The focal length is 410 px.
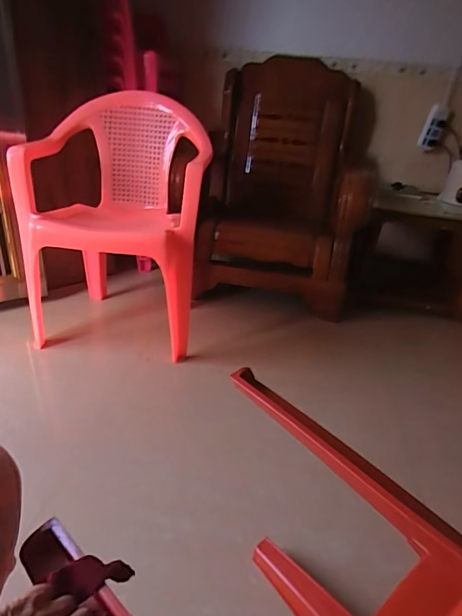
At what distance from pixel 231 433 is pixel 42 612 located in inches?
28.80

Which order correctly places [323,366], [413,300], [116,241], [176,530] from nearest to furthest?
1. [176,530]
2. [116,241]
3. [323,366]
4. [413,300]

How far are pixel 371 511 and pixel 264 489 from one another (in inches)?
8.87

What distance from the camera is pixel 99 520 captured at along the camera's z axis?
850mm

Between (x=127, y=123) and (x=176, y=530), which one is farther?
(x=127, y=123)

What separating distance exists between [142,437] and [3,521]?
0.64 metres

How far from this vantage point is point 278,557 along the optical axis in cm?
75.2

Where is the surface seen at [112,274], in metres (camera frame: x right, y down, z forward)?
(-0.517, -0.146, 1.809)

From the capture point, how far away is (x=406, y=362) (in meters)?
1.55

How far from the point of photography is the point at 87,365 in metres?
1.30

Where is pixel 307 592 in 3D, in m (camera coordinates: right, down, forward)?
(0.129, 0.482, 0.701)

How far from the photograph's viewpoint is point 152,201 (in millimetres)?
1592

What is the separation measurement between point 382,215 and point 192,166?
75.3 centimetres

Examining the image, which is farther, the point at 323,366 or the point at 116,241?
the point at 323,366

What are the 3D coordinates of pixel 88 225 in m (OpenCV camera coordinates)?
(-0.427, -0.247, 1.242)

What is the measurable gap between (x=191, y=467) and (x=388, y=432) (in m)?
0.82

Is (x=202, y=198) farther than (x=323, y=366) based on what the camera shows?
Yes

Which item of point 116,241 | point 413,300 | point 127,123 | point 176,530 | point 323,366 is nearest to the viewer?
point 176,530

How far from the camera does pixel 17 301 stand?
145.2 cm

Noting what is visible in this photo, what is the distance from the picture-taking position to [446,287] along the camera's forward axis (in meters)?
1.60

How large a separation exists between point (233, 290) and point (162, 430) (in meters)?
0.68

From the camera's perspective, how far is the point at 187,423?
3.591 feet

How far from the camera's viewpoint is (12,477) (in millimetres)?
463
